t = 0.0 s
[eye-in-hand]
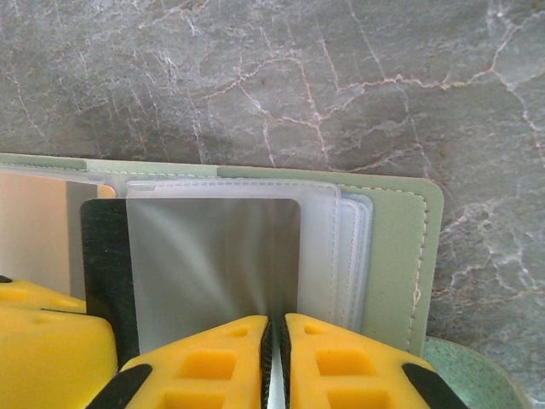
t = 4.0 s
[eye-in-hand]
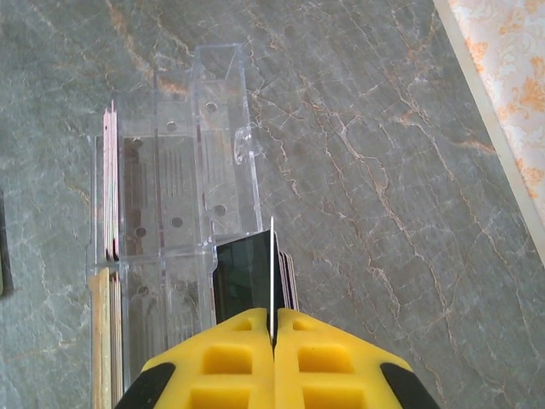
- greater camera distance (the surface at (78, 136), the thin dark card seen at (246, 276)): surface at (78, 136)
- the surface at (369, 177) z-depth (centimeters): 27.9
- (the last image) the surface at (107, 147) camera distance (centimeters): 19.0
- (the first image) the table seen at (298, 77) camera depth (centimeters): 8.6
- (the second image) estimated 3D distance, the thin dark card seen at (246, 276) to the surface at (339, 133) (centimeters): 18.9
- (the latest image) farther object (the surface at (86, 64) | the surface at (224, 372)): surface at (86, 64)
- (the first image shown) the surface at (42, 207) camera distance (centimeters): 11.0
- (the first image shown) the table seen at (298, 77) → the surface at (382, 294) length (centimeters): 5.9
